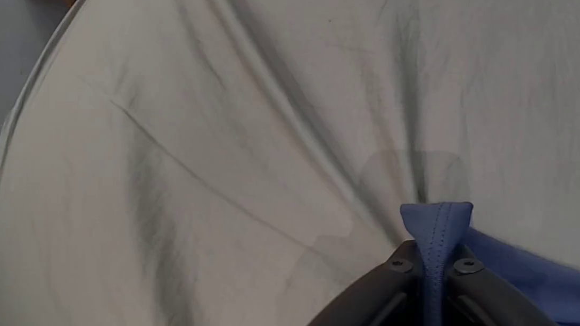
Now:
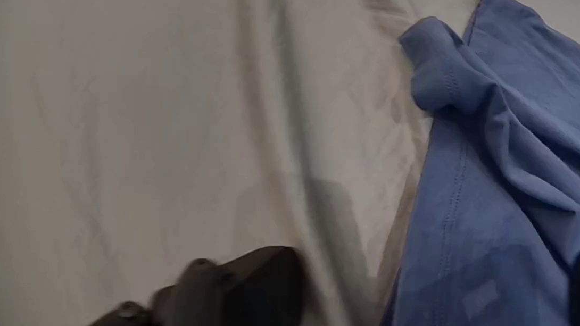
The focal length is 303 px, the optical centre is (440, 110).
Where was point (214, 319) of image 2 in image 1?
on the gripper
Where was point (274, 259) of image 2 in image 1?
on the gripper
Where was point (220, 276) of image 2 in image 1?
on the gripper
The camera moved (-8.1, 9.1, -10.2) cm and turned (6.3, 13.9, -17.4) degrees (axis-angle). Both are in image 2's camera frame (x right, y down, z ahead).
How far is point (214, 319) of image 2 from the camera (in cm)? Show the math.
Match in image 1: it moves with the camera, so can't triangulate
Estimated depth: about 4.3 cm
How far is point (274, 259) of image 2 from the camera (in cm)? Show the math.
Match in image 1: it moves with the camera, so can't triangulate
Estimated depth: about 8.1 cm
